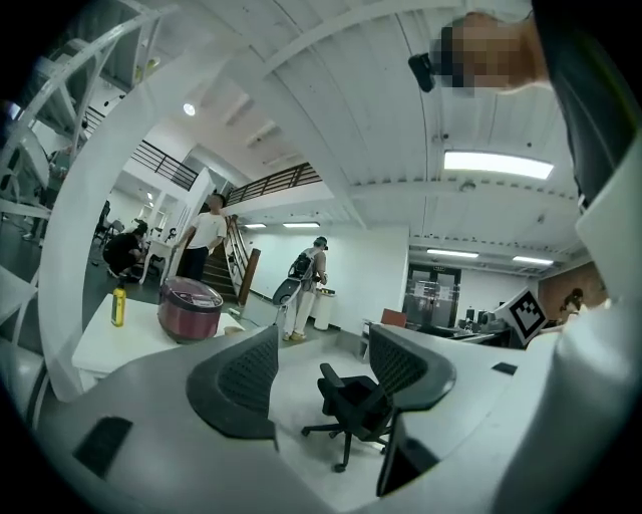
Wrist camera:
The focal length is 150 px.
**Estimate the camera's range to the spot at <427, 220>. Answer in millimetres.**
~2692 millimetres

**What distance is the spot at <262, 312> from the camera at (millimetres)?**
~2939 millimetres

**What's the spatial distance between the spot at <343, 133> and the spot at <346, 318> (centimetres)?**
~321.3 centimetres

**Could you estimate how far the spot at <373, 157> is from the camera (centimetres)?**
~174.3 centimetres

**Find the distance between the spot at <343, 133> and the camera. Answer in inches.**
~59.4 inches

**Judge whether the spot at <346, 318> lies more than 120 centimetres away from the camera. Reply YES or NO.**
YES

